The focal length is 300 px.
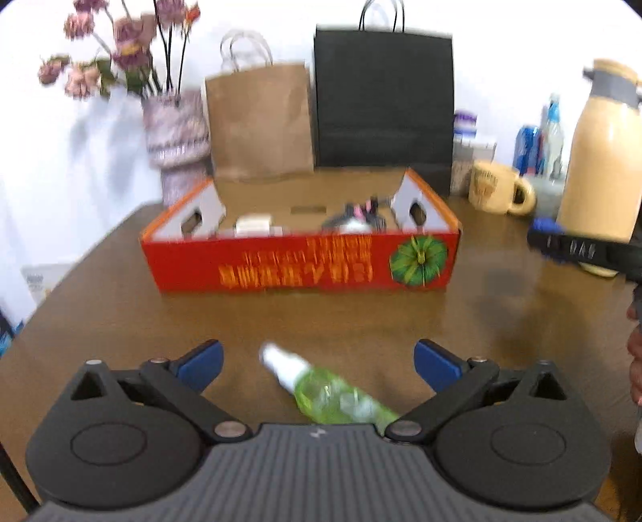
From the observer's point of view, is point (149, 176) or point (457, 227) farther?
point (149, 176)

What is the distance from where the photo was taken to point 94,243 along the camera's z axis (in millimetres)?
716

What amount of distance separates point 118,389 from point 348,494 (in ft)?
0.222

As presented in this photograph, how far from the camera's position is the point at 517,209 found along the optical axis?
0.455 meters

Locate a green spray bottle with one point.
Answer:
(333, 392)

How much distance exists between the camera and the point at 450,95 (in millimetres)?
445

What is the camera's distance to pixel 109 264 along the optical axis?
38.7cm

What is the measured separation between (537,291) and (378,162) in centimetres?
35.5

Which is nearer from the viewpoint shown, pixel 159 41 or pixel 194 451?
pixel 194 451

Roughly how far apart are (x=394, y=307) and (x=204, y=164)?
48.5cm

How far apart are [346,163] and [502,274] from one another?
1.089ft

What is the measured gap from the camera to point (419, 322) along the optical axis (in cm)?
26.1

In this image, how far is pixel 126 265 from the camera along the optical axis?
14.96 inches

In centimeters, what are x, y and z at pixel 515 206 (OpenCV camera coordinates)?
(36.1, -11.2, 46.0)

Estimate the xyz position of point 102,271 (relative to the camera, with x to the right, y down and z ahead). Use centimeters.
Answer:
(-32.9, 0.5, 37.0)

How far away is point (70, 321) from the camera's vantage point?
27.2 centimetres

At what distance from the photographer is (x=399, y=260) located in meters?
0.278

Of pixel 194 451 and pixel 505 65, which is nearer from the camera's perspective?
pixel 194 451
